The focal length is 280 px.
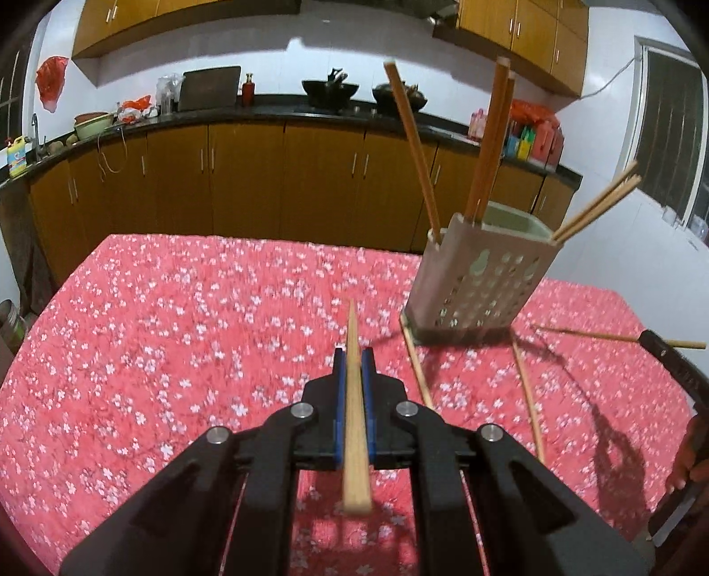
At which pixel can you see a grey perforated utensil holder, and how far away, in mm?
[478,279], 231 mm

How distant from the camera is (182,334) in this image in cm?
23.2

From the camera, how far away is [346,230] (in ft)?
4.831

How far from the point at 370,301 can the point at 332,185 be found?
1.118 m

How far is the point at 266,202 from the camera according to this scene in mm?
1307

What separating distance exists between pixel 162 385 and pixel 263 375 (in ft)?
0.314

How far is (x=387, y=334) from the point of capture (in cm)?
28.3

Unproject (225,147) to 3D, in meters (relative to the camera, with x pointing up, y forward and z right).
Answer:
(0.672, 1.083, -0.611)

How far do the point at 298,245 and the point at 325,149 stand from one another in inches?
38.78

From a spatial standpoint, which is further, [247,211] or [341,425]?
[247,211]

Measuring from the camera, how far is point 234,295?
11.39 inches

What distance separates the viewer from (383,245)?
1568 millimetres

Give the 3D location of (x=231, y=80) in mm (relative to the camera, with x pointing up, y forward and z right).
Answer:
(1306, 1230, -772)

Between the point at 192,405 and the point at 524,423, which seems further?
the point at 524,423

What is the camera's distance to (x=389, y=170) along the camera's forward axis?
4.191 feet

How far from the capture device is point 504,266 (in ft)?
0.722

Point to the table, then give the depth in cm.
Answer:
(176, 311), 25.3 cm

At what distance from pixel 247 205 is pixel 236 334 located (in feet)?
4.033

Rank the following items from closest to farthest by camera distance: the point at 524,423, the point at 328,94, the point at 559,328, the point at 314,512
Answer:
the point at 314,512, the point at 524,423, the point at 559,328, the point at 328,94

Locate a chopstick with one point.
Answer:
[355, 400]
